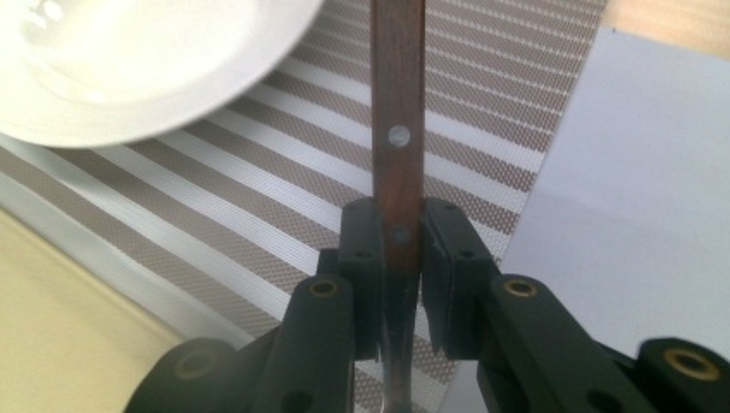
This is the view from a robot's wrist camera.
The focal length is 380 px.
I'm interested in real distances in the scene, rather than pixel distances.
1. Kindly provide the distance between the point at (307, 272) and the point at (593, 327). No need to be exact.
Around 5 inches
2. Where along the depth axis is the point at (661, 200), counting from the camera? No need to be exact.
Around 6 inches
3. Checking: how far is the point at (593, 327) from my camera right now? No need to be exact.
Around 6 inches
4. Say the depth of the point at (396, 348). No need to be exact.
Around 3 inches
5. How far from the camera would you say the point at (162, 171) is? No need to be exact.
Around 7 inches
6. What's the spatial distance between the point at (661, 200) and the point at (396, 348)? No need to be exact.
Around 6 inches
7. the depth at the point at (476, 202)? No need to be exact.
Around 7 inches
